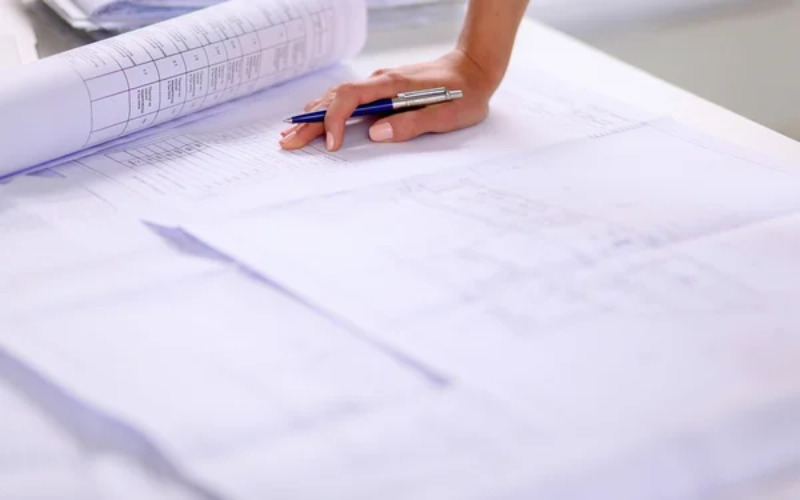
Along the camera's viewing axis, the blue pen grip seen at (359, 111) is 104.6 cm out.
From one end to the other, the silver pen barrel seen at (424, 99) is roughly 5.0 cm.
In real life, the blue pen grip seen at (359, 111) is about 7.1 cm long.
The true length of the pen seen at (388, 104), not its pixel size, is 12.6 cm.
The span of the silver pen barrel seen at (424, 99) from edge to edge is 0.9 cm.
The real-world width of the pen clip seen at (423, 94) is close to 0.4 cm.
For the pen seen at (388, 104), the width is 0.9 cm.
